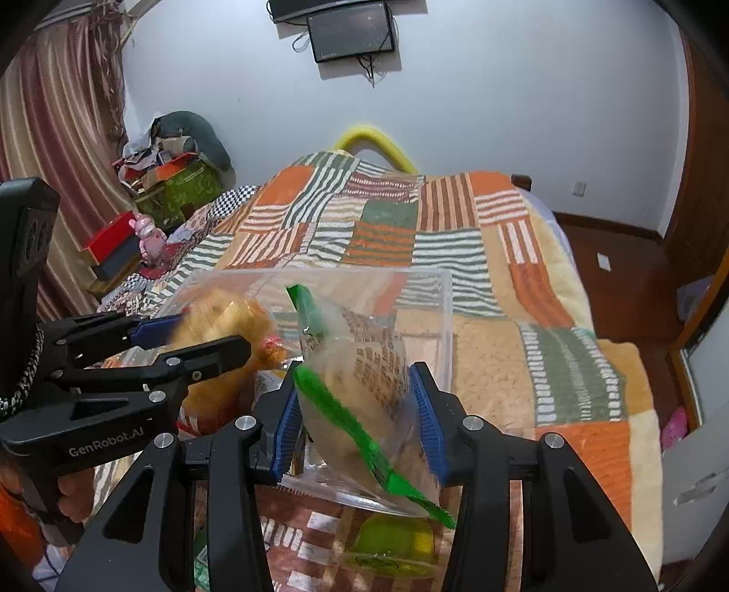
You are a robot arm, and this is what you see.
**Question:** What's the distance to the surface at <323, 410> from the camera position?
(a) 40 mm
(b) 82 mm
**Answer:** b

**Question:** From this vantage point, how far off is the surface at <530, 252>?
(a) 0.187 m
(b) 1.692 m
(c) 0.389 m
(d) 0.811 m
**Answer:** c

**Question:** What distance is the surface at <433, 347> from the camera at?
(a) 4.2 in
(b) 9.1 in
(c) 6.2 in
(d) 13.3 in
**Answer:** b

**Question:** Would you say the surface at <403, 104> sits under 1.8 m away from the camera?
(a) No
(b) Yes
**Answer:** b

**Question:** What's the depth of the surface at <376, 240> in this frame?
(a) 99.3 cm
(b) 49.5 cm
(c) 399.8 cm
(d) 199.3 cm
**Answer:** b

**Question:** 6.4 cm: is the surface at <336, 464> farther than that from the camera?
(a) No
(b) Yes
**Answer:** b

